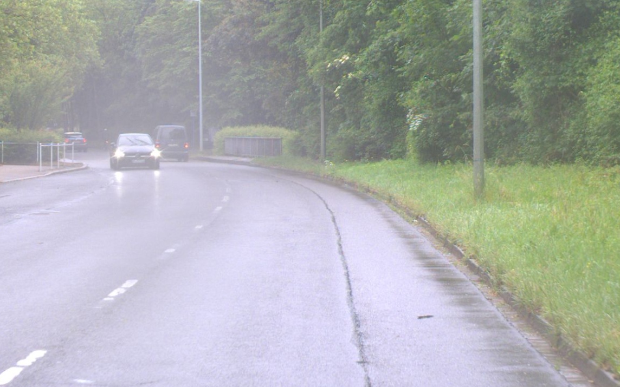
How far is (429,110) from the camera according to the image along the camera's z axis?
50440 millimetres

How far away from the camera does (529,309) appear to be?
15.5 meters

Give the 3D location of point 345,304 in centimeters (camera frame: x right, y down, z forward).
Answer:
(32, 97, 1646)

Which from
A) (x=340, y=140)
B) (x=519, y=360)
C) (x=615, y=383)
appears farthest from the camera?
(x=340, y=140)

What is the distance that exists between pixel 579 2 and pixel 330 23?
27.2 meters

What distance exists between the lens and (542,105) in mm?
44020

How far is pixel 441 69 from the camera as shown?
163ft

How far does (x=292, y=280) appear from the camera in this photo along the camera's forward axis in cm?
1891

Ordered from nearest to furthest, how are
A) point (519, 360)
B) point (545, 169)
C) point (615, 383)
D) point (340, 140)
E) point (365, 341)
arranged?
point (615, 383) → point (519, 360) → point (365, 341) → point (545, 169) → point (340, 140)

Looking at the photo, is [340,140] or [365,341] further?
[340,140]

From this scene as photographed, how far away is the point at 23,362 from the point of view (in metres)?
12.0

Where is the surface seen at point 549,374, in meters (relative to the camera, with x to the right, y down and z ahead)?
(1.52, 1.14, 11.81)

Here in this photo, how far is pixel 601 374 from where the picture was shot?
11.6 metres

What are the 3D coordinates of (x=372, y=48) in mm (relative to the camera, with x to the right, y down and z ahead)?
(2125, -4862, 62740)

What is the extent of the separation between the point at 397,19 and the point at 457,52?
456 inches

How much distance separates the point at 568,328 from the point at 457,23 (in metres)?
36.3

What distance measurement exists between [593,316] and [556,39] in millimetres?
29000

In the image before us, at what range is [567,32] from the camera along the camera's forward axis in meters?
40.6

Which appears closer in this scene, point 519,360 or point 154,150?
point 519,360

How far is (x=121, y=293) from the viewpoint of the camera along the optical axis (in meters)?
17.0

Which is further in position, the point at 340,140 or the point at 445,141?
the point at 340,140

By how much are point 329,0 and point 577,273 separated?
5039 cm

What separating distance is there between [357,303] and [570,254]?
2104 millimetres
